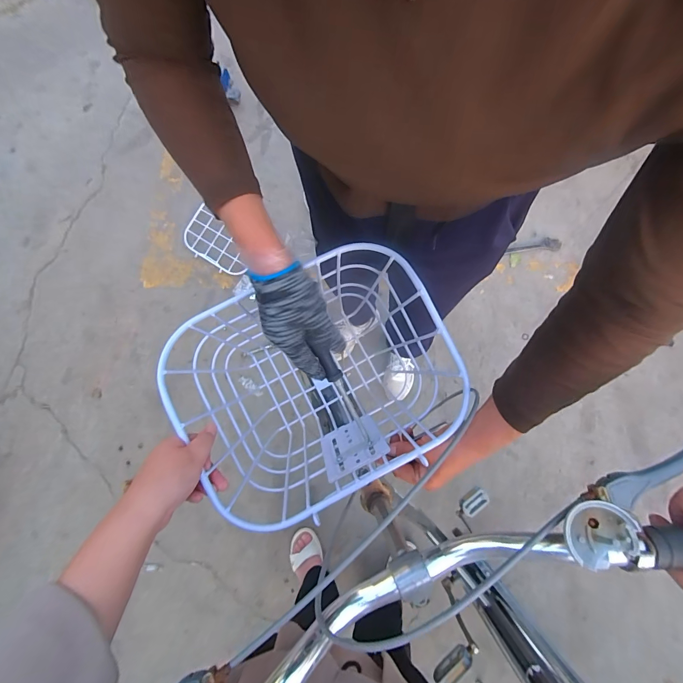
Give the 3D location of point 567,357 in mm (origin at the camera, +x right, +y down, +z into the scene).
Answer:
(218, 16, 329)

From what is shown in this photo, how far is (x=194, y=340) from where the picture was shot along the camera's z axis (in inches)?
55.41

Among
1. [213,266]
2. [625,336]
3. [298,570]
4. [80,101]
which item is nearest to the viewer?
[625,336]

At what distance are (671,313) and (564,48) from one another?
0.22 metres

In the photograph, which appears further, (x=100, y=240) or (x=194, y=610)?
(x=100, y=240)

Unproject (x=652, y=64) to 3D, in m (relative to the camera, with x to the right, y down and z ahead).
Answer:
(0.135, -0.120, 0.149)

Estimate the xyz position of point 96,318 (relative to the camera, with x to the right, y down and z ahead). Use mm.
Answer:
(-954, -89, 1368)

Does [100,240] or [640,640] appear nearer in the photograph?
[640,640]

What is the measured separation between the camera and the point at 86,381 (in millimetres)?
1288

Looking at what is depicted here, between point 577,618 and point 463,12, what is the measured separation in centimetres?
153.5

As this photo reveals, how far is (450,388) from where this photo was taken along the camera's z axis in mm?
1232

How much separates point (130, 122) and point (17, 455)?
146.6 centimetres

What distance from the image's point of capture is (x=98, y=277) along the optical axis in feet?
4.63

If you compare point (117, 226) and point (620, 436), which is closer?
point (620, 436)

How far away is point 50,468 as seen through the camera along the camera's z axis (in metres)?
1.21

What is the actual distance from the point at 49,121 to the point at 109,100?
0.981ft

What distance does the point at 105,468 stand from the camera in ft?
4.03

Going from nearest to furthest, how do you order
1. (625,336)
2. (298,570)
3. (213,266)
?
1. (625,336)
2. (298,570)
3. (213,266)

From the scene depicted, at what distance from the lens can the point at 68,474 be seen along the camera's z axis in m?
1.19

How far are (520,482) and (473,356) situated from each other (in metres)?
0.45

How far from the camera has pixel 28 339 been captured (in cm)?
134.2

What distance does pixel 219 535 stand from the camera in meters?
1.18

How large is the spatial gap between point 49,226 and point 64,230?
74 mm
